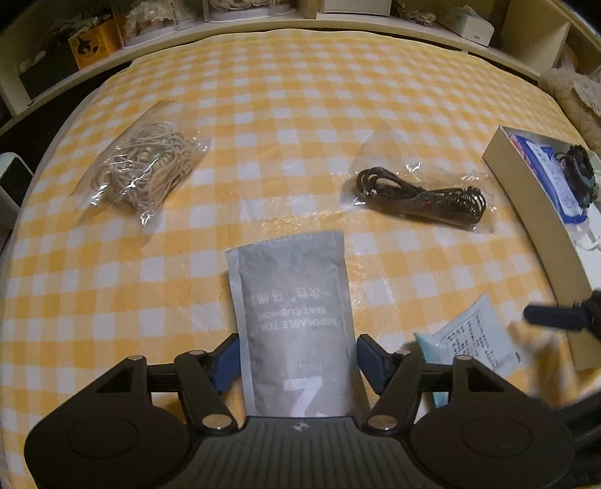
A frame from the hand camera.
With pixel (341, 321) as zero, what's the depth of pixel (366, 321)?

Pixel (366, 321) sits 2.9 cm further back.

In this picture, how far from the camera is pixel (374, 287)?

19.1 cm from the camera.

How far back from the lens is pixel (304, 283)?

Looks like 15.5 cm.

